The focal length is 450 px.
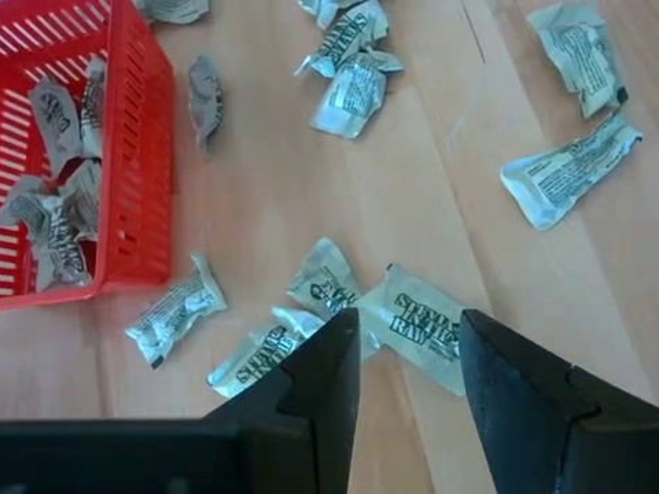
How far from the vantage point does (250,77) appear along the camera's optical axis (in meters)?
0.24

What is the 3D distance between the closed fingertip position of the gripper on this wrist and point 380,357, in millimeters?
83

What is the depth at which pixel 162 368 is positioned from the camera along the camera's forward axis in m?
0.22

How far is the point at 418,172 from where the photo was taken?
20.1cm

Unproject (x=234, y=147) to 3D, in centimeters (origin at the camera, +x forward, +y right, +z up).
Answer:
(23.3, -4.8, 5.1)

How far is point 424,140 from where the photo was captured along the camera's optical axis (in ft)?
0.67

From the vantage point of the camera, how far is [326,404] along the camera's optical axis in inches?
2.54

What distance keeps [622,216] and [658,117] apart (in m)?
0.05

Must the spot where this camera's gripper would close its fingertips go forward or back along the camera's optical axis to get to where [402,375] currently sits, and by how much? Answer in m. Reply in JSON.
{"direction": "forward", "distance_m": 0.075}

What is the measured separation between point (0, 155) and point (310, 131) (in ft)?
0.55

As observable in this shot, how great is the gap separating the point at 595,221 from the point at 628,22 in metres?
0.10

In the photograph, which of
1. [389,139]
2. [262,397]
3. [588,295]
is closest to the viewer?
[262,397]

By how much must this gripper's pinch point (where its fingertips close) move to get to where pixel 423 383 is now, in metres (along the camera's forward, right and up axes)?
(0.072, 0.018, -0.036)

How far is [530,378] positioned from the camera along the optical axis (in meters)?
0.07

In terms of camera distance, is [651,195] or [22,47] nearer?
[651,195]

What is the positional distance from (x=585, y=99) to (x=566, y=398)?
167mm

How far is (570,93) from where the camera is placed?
188mm

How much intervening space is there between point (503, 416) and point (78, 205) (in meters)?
0.23

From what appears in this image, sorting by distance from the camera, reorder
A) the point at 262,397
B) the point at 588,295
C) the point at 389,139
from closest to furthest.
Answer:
the point at 262,397
the point at 588,295
the point at 389,139

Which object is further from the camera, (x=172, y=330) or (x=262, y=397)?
(x=172, y=330)

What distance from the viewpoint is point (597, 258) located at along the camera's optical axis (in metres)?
0.17

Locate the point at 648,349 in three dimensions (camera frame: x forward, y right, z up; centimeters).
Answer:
(15.7, 12.2, -3.9)

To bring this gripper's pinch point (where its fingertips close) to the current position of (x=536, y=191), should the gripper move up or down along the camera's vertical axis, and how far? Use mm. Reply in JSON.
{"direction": "up", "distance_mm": 43}

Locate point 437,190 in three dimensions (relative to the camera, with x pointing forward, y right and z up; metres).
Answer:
(0.196, 0.049, 0.026)

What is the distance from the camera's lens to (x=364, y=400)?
0.607ft

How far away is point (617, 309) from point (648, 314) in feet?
0.04
